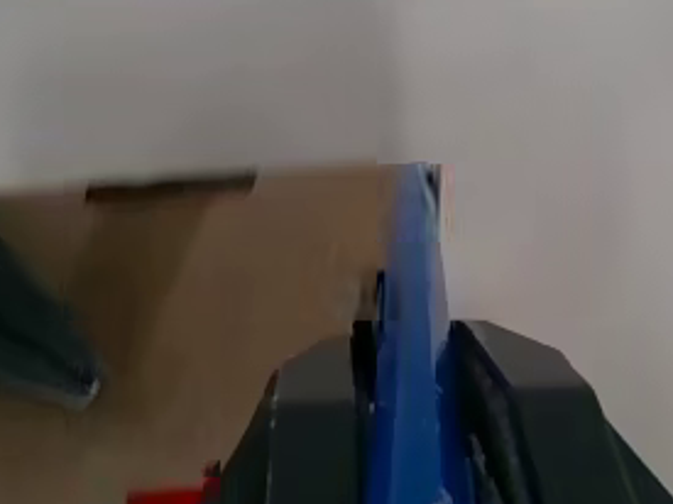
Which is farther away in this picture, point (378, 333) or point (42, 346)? point (42, 346)
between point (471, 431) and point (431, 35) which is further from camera point (431, 35)
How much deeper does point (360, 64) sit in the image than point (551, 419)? 184 mm
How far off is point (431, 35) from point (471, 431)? 195 mm
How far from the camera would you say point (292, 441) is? 71 mm
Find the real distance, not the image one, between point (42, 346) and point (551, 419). 110 mm
